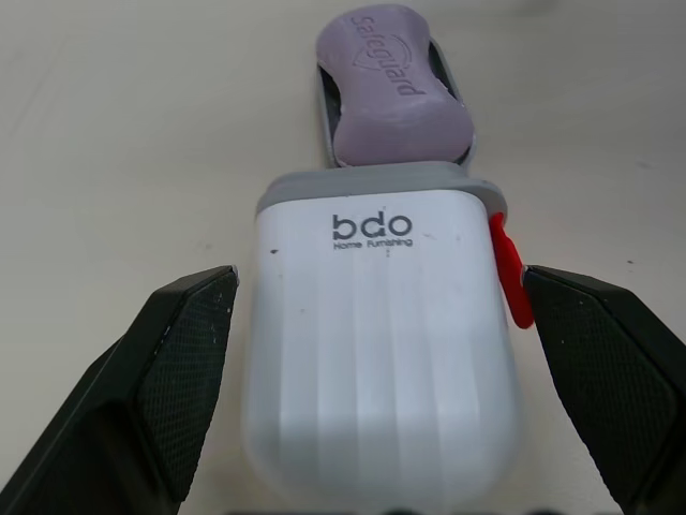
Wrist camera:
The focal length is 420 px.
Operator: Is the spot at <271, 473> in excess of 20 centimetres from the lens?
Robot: nope
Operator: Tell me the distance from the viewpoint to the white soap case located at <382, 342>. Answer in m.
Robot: around 0.087 metres
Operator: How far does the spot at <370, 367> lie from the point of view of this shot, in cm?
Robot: around 8.4 centimetres
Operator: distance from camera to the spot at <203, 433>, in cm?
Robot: around 8.0 centimetres
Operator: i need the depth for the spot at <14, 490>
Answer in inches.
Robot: around 2.0 inches
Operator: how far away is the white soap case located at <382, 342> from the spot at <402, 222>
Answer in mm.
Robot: around 30 millimetres
